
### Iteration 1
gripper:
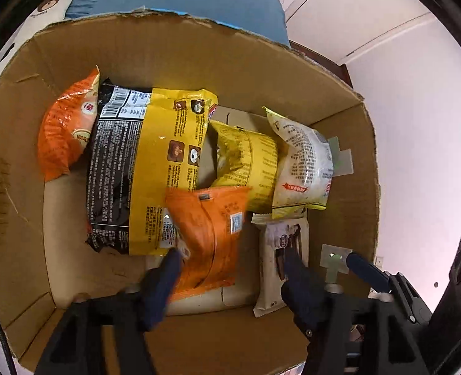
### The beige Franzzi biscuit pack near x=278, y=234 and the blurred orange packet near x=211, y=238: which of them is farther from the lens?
the beige Franzzi biscuit pack


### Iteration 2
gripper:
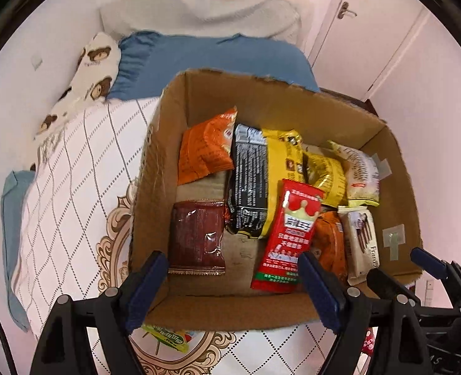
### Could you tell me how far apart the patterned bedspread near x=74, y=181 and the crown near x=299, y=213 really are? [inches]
13.0in

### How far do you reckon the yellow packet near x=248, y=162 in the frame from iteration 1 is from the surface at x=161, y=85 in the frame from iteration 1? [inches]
4.5in


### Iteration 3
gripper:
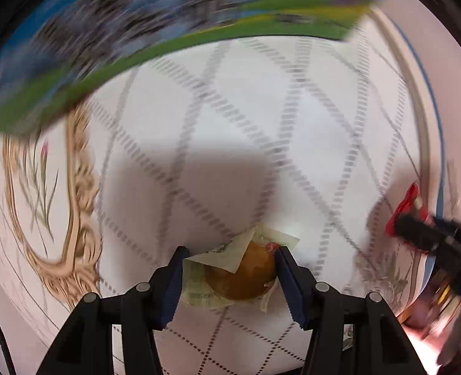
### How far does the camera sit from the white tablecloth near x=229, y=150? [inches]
4.1in

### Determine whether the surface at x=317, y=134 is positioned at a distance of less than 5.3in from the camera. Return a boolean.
true

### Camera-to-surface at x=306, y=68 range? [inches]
4.0in

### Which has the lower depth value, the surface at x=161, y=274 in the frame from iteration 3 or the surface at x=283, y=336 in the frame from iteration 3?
the surface at x=161, y=274 in the frame from iteration 3

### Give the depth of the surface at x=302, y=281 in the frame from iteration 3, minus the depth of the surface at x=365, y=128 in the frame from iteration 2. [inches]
-6.5in

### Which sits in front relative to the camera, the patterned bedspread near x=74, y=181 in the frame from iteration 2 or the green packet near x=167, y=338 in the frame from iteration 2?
the green packet

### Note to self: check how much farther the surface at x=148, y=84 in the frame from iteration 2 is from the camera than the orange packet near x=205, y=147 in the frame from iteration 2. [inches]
23.1in

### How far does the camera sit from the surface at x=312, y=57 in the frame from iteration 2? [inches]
49.1in

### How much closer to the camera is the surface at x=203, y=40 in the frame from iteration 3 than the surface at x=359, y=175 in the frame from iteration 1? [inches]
2.5in

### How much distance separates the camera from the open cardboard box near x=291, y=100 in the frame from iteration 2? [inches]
8.7in

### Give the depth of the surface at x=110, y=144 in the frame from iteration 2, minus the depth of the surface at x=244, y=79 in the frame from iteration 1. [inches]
3.5in

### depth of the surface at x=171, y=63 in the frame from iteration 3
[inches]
4.0in

